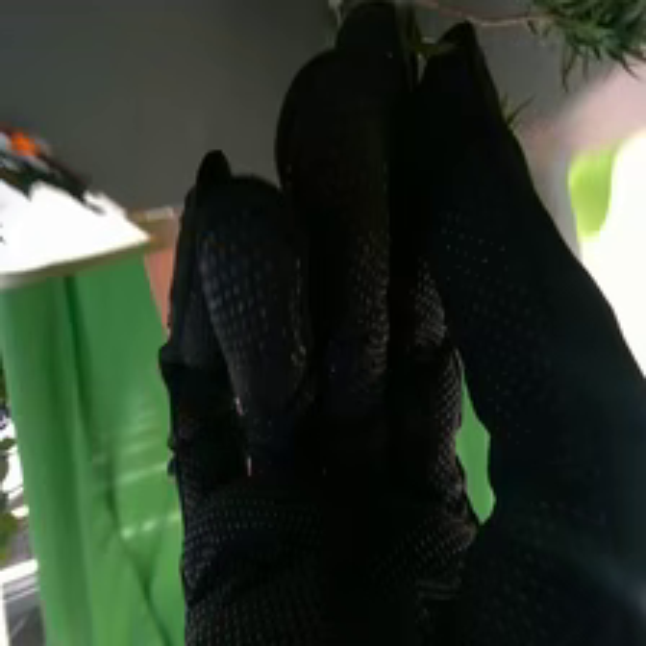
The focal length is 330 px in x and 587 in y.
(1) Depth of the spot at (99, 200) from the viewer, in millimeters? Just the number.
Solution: 248
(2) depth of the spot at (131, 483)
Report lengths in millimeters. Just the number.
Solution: 1043
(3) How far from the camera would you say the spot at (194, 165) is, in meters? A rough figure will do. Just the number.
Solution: 0.24
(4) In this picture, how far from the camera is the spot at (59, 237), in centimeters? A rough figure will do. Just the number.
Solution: 28
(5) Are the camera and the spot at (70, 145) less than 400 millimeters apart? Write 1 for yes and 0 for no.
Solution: 1
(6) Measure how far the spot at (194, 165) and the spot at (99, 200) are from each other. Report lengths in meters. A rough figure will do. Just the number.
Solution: 0.08
